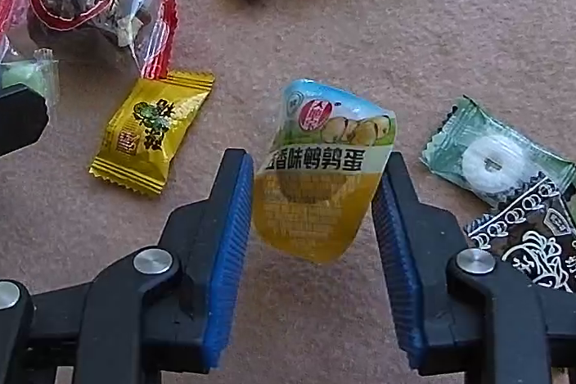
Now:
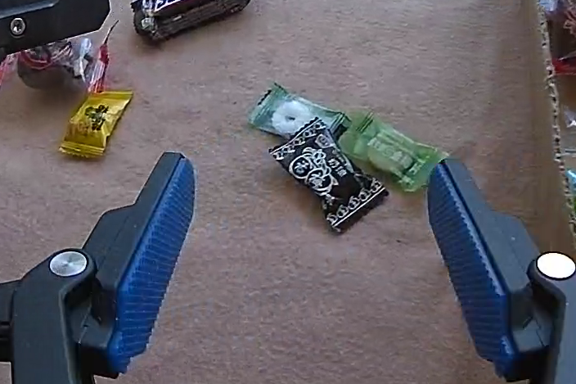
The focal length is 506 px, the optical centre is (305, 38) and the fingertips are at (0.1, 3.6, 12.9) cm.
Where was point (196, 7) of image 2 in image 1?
out of view
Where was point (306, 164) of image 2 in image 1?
[530, 264]
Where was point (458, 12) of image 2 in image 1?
out of view
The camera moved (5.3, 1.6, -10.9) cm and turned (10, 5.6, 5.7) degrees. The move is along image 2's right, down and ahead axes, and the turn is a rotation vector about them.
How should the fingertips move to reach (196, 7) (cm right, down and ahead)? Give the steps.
Same point in image 1: out of view, so can't triangulate
Estimated depth: about 29.2 cm
Right of the camera = (x - centre x) * depth / focal length = (196 - 305) * 29.2 / 506 = -6.3 cm
Down from the camera = (y - centre y) * depth / focal length = (7 - 38) * 29.2 / 506 = -1.8 cm
Offset = (right, down, depth) - fingertips = (-6.3, -1.8, 29.2) - (0.1, 3.6, 12.9) = (-6.4, -5.4, 16.3) cm
Between the fingers? no
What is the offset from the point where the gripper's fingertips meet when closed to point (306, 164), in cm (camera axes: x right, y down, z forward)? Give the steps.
Same point in image 1: (530, 264)
Lens distortion: too large to triangulate
Estimated depth: about 21.4 cm
Right of the camera: about 0.1 cm
Down from the camera: about 5.5 cm
Offset = (right, down, depth) - fingertips = (0.1, 5.5, 21.4) - (0.1, 3.6, 12.9) = (0.0, 1.9, 8.5) cm
Between the fingers? no
